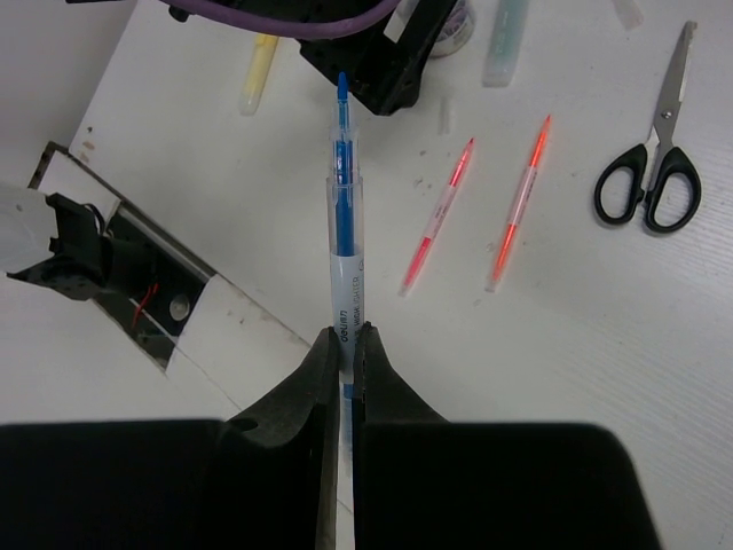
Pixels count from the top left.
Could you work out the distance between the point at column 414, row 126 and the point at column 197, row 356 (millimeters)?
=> 329 millimeters
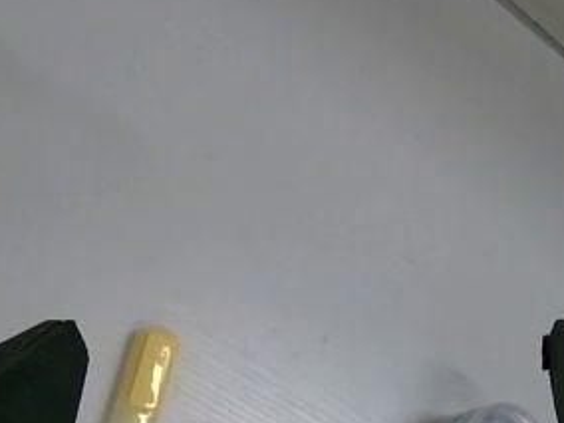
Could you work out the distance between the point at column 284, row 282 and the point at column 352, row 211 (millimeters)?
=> 75 millimeters
